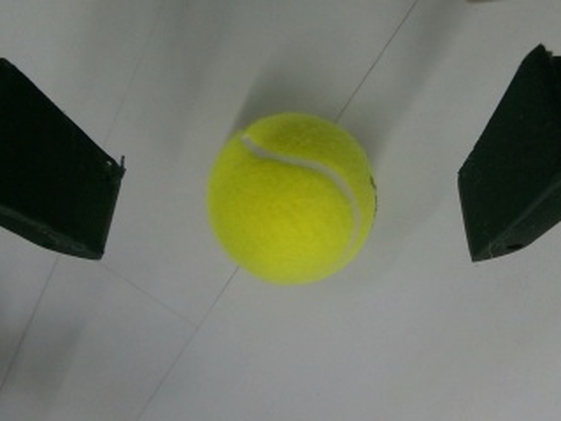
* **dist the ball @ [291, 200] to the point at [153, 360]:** 0.185 m.
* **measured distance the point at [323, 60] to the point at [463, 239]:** 0.105 m.
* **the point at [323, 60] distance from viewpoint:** 0.163 m.
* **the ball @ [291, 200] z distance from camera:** 0.121 m.
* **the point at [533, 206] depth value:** 0.064 m.
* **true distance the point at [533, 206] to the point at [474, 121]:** 0.105 m.
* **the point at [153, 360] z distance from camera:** 0.252 m.
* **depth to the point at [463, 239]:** 0.174 m.
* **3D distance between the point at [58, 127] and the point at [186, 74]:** 0.111 m.
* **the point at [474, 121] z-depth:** 0.155 m.
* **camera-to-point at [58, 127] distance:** 0.080 m.
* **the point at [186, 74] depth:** 0.180 m.
